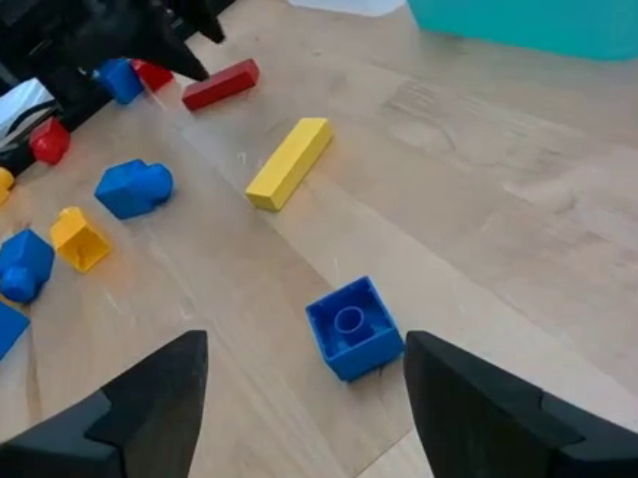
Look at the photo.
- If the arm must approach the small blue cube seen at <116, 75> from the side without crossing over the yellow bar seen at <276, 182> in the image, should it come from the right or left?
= left
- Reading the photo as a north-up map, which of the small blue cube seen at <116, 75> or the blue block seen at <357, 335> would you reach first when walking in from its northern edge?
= the small blue cube
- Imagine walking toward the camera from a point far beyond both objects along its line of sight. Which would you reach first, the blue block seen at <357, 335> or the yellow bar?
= the yellow bar
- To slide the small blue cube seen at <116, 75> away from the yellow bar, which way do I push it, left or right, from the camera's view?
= left
